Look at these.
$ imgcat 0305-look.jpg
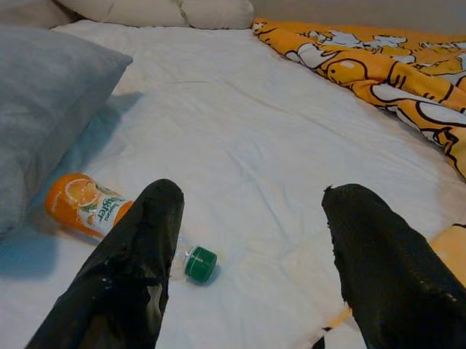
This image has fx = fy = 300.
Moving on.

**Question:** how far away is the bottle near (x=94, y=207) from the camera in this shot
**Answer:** around 305 millimeters

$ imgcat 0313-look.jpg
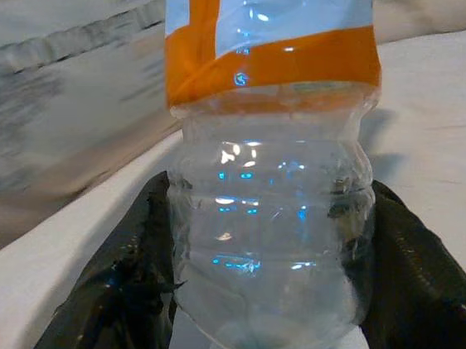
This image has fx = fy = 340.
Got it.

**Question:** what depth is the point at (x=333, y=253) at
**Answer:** around 74 millimeters

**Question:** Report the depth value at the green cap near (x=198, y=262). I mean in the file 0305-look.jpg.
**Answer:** around 289 millimeters

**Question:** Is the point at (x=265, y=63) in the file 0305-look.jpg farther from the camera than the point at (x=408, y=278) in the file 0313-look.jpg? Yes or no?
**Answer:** yes

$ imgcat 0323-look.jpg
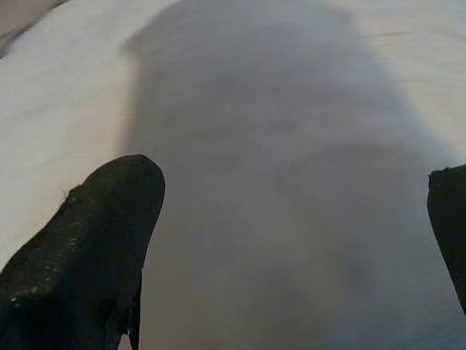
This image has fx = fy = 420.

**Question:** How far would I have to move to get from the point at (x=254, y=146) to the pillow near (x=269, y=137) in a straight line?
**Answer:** around 11 millimeters

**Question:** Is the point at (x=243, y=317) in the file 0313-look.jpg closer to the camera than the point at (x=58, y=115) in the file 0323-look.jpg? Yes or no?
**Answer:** yes

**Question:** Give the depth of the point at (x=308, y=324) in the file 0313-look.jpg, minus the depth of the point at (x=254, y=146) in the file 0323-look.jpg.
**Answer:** -169 millimeters

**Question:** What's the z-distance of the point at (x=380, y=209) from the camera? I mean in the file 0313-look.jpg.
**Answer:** around 76 millimeters

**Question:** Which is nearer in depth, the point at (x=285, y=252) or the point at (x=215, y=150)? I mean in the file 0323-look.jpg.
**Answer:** the point at (x=285, y=252)

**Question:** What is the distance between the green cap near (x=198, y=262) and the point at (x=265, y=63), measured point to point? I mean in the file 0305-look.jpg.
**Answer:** around 690 millimeters

